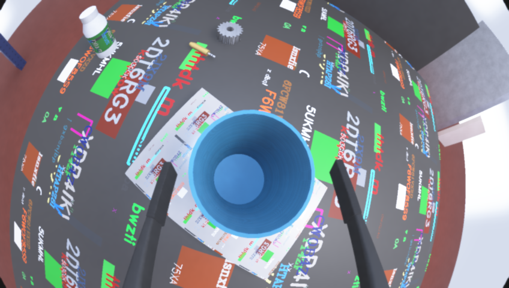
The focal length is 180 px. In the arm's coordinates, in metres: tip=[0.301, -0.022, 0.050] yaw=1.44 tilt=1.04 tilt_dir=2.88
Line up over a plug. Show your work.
Plug: pixel (201, 49)
Where the gripper would land if lowered straight down: (235, 178)
Gap right in the picture ≈ -0.056 m
Gap up in the picture ≈ 0.189 m
Picture right, in the arm's axes = (cos(yaw), sin(yaw)) = (cos(1.44), sin(1.44)) = (0.130, 0.991)
Picture up, in the arm's axes = (-sin(yaw), cos(yaw)) = (-0.991, 0.130)
Move = gap right * picture right + gap up * picture up = -0.056 * (0.130, 0.991) + 0.189 * (-0.991, 0.130) = (-0.195, -0.031) m
New position = tip + move = (0.301, -0.022) + (-0.195, -0.031) = (0.106, -0.053) m
Distance to move = sqrt((-0.195)^2 + (-0.031)^2) = 0.197 m
Lined up before moving (within 0.02 m)? 0.197 >= 0.02, so no
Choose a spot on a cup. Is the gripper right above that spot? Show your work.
Cup: pixel (251, 174)
Where the gripper would land if lowered straight down: (235, 178)
Gap right in the picture ≈ 0.018 m
Gap up in the picture ≈ 0.004 m
Picture right, in the arm's axes = (cos(yaw), sin(yaw)) = (cos(1.44), sin(1.44)) = (0.130, 0.991)
Picture up, in the arm's axes = (-sin(yaw), cos(yaw)) = (-0.991, 0.130)
Move = gap right * picture right + gap up * picture up = 0.018 * (0.130, 0.991) + 0.004 * (-0.991, 0.130) = (-0.002, 0.018) m
New position = tip + move = (0.301, -0.022) + (-0.002, 0.018) = (0.299, -0.004) m
Distance to move = sqrt((-0.002)^2 + 0.018^2) = 0.018 m
Lined up (within 0.02 m)? 0.018 < 0.02, so yes
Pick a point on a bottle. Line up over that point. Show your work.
Bottle: pixel (98, 32)
Where the gripper would land if lowered straight down: (235, 178)
Gap right in the picture ≈ -0.228 m
Gap up in the picture ≈ 0.196 m
Picture right, in the arm's axes = (cos(yaw), sin(yaw)) = (cos(1.44), sin(1.44)) = (0.130, 0.991)
Picture up, in the arm's axes = (-sin(yaw), cos(yaw)) = (-0.991, 0.130)
Move = gap right * picture right + gap up * picture up = -0.228 * (0.130, 0.991) + 0.196 * (-0.991, 0.130) = (-0.224, -0.200) m
New position = tip + move = (0.301, -0.022) + (-0.224, -0.200) = (0.077, -0.222) m
Distance to move = sqrt((-0.224)^2 + (-0.200)^2) = 0.300 m
Lined up before moving (within 0.02 m)? 0.300 >= 0.02, so no
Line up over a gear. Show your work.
Gear: pixel (229, 35)
Where the gripper would land if lowered straight down: (235, 178)
Gap right in the picture ≈ -0.015 m
Gap up in the picture ≈ 0.216 m
Picture right, in the arm's axes = (cos(yaw), sin(yaw)) = (cos(1.44), sin(1.44)) = (0.130, 0.991)
Picture up, in the arm's axes = (-sin(yaw), cos(yaw)) = (-0.991, 0.130)
Move = gap right * picture right + gap up * picture up = -0.015 * (0.130, 0.991) + 0.216 * (-0.991, 0.130) = (-0.216, 0.013) m
New position = tip + move = (0.301, -0.022) + (-0.216, 0.013) = (0.085, -0.009) m
Distance to move = sqrt((-0.216)^2 + 0.013^2) = 0.216 m
Lined up before moving (within 0.02 m)? 0.216 >= 0.02, so no
